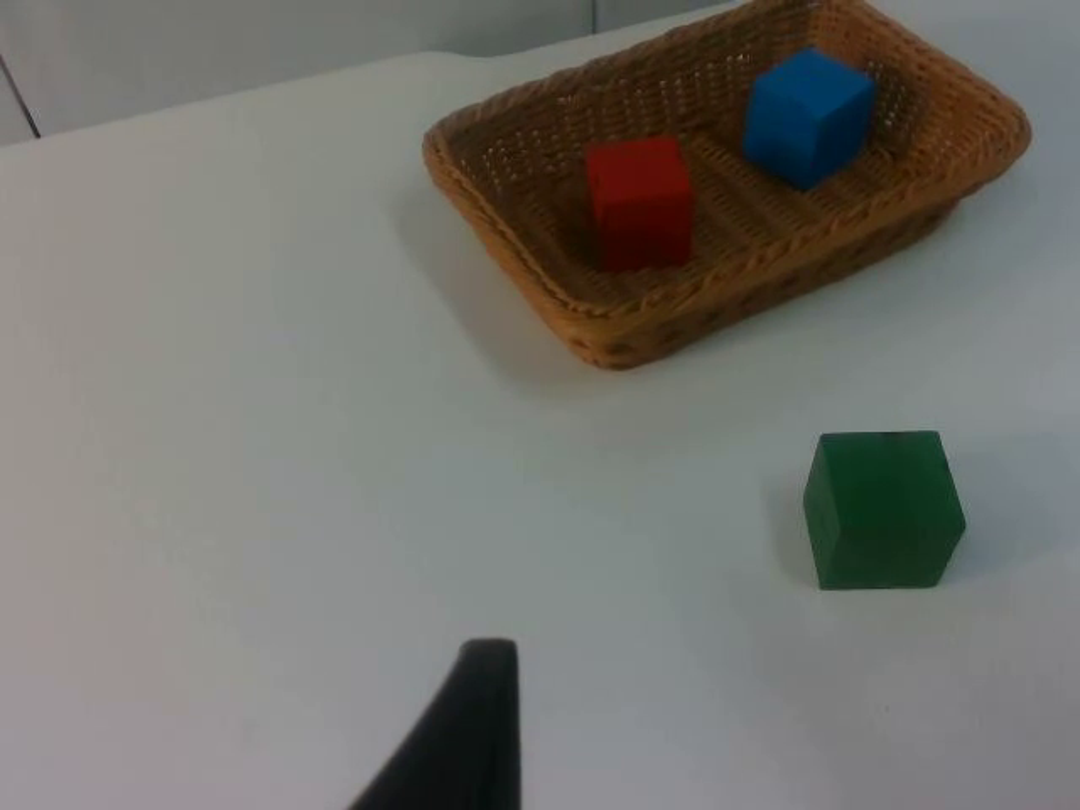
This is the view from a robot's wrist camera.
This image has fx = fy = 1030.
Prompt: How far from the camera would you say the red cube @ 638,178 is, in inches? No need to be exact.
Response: 21 in.

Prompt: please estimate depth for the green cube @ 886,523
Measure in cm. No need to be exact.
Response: 42 cm.

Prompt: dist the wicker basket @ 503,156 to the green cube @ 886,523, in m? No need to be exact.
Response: 0.31 m.

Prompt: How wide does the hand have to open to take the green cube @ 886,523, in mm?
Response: 66 mm.

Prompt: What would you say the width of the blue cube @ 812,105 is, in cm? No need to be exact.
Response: 7 cm.

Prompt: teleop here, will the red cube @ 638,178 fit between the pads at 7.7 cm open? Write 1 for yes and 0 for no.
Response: 1

